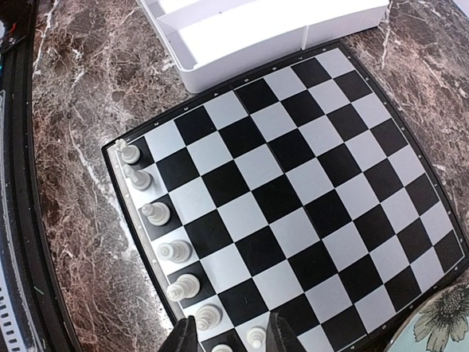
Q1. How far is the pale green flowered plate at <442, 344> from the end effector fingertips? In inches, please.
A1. roughly 9.9 inches

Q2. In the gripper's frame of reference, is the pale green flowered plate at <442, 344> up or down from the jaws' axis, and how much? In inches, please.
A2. Move the gripper 5.1 inches down.

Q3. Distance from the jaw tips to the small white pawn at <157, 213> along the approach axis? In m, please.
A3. 0.124 meters from the fingertips.

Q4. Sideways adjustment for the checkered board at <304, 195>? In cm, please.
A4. About 6.0 centimeters right, I think.

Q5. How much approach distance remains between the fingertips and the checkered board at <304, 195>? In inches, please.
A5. The checkered board at <304, 195> is 5.4 inches ahead.

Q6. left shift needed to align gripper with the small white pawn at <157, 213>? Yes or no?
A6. Yes.

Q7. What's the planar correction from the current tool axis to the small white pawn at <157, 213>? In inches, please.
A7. You'd move 2.4 inches left and 0.8 inches down.

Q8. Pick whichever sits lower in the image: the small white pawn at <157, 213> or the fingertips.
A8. In the image, the fingertips appear lower than the small white pawn at <157, 213>.

